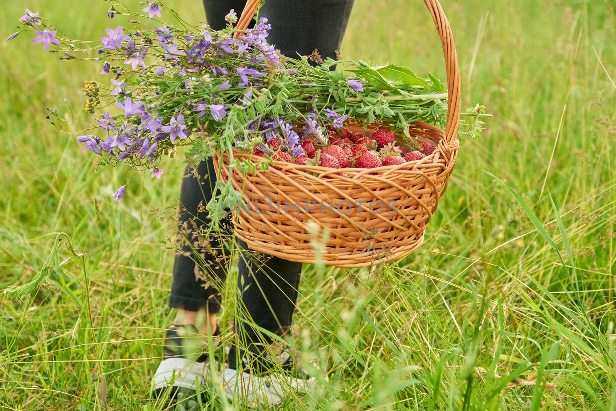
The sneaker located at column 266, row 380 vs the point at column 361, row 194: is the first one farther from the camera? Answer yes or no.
Yes.
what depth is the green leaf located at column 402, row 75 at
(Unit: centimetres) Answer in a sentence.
The camera is 105.1 centimetres from the green leaf located at column 402, row 75.
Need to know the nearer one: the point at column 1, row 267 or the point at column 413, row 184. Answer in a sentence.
The point at column 413, row 184 is closer to the camera.
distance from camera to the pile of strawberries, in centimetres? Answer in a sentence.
It's 100.8 centimetres away.
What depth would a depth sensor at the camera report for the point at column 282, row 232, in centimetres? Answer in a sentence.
That's 90.5 centimetres.
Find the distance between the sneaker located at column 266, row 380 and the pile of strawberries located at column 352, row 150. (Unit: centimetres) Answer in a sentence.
My estimate is 37.6 centimetres.
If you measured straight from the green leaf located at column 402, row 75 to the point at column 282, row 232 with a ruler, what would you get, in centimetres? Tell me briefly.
Roughly 32.7 centimetres in a straight line.
